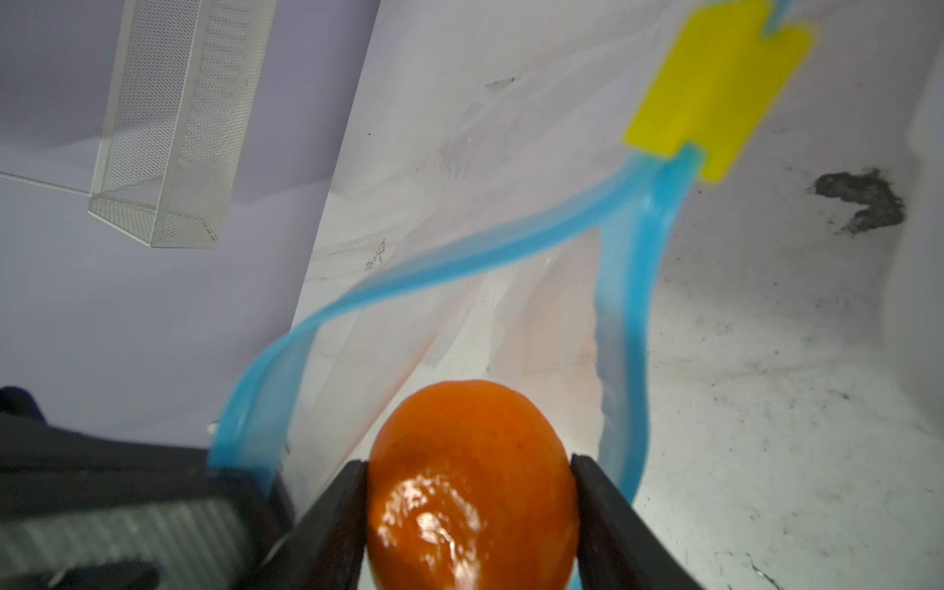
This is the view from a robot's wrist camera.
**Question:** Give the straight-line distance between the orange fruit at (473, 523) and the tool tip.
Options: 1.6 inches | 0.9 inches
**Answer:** 0.9 inches

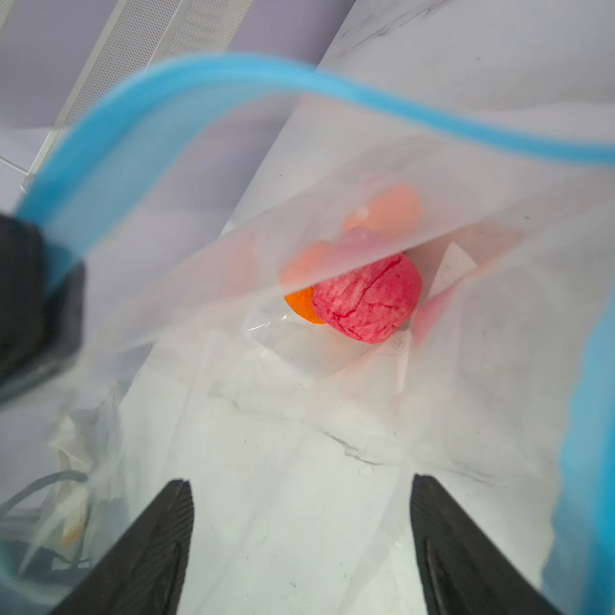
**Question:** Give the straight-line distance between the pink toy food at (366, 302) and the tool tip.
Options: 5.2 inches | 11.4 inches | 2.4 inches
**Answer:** 5.2 inches

